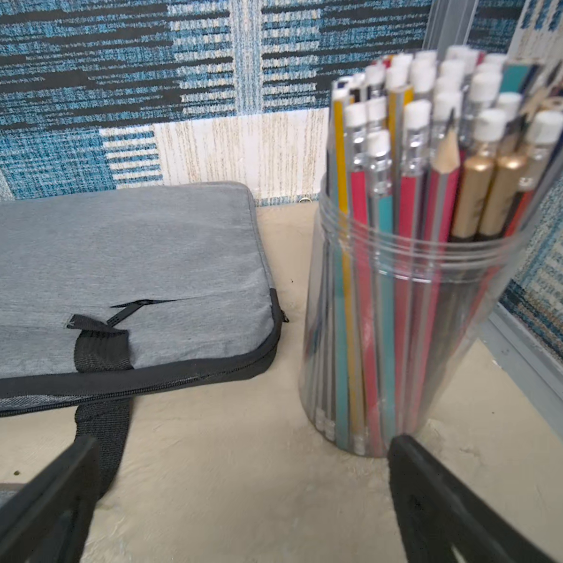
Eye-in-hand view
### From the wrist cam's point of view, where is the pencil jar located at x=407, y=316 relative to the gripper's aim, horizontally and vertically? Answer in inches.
2.7 to the right / 0.6 up

